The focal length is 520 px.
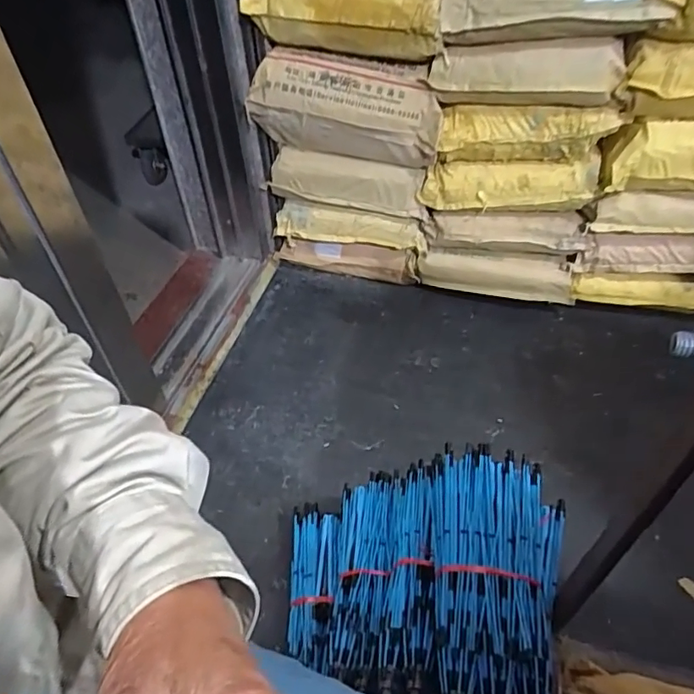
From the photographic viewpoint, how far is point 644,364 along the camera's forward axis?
1.210 meters

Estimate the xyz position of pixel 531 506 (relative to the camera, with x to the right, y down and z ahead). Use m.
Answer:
(0.239, 0.207, 0.679)

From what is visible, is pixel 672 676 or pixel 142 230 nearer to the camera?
pixel 672 676

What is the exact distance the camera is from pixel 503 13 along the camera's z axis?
99.0 cm

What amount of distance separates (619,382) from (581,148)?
1.780 feet

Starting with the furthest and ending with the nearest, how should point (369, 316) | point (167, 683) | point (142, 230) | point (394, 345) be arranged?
point (142, 230)
point (369, 316)
point (394, 345)
point (167, 683)

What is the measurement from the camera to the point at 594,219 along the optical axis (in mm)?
1220

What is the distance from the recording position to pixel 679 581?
0.927m

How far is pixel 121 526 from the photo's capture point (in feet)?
0.727

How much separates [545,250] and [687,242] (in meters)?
0.308

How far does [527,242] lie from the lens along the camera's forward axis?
1308mm

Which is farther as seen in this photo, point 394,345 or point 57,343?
point 394,345

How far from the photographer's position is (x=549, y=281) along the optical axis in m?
1.348

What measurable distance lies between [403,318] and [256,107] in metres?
0.668

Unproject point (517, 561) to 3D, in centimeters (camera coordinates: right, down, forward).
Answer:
(20.6, 25.9, 63.1)

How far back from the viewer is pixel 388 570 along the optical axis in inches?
30.12

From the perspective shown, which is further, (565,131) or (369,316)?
(369,316)

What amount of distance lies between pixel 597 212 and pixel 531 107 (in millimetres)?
279

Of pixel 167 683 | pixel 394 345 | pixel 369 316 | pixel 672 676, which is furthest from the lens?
pixel 369 316

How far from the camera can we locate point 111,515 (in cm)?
22.7

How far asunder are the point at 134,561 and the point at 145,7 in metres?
1.317

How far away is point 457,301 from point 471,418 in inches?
14.92

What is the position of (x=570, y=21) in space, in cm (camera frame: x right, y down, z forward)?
(43.9, -64.0, 102.8)
